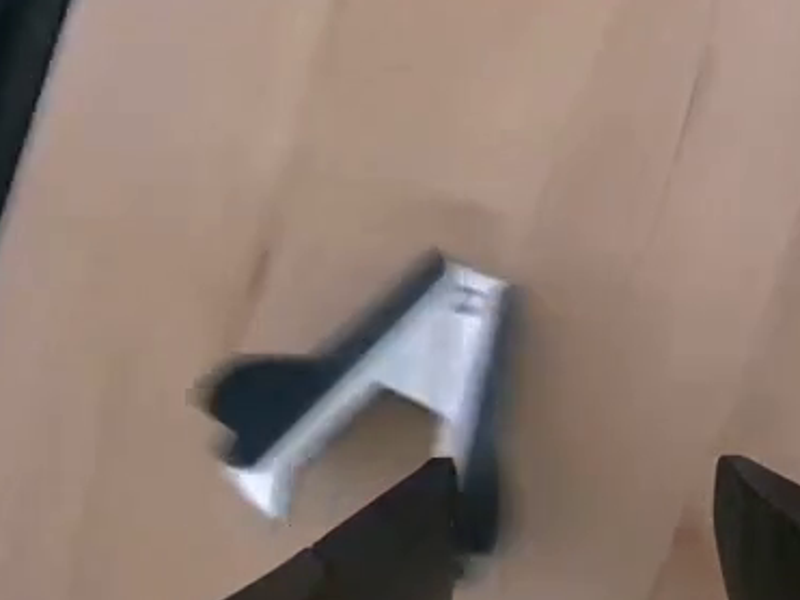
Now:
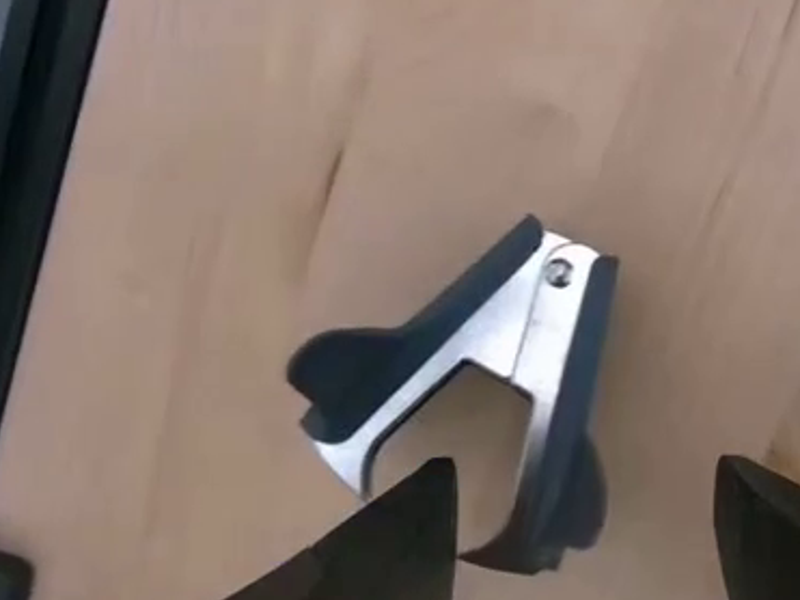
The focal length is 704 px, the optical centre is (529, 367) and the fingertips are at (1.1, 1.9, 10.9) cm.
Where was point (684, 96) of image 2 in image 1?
[595, 192]
